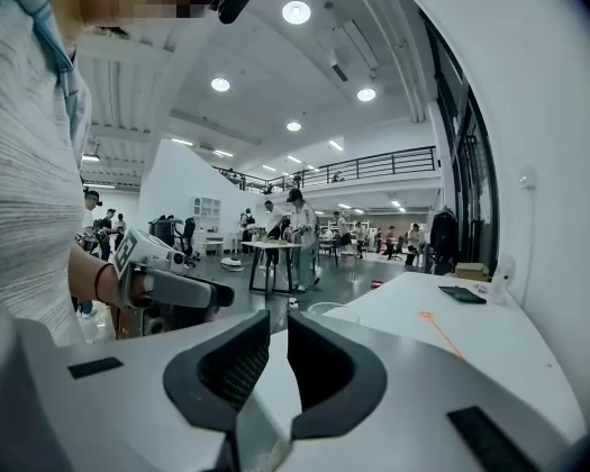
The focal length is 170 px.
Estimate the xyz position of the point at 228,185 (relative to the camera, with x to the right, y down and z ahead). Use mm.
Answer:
(-2330, -1778, 5551)

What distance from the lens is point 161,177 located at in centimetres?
361.7

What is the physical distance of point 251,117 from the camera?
5.017 meters

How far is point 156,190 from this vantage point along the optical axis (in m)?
3.524

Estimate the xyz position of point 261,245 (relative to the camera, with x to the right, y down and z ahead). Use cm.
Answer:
(-42.9, 12.5, 213.4)

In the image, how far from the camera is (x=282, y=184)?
6634 millimetres

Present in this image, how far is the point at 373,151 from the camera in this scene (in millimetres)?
5027

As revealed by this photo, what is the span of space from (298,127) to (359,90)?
2.412m

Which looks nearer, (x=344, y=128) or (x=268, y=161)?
(x=344, y=128)

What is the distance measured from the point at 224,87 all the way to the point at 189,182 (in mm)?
3017

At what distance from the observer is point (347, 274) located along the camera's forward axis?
3.594 metres

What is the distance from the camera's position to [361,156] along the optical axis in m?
5.295

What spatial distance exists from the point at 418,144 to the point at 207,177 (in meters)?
6.657

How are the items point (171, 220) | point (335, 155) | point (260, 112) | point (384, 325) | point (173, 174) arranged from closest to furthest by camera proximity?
point (384, 325), point (171, 220), point (173, 174), point (260, 112), point (335, 155)

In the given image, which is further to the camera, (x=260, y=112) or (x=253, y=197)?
(x=253, y=197)

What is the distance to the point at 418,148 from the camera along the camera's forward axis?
4137 millimetres

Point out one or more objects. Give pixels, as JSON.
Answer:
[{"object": "orange stick", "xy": [441, 333]}]

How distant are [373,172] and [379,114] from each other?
1.925 m
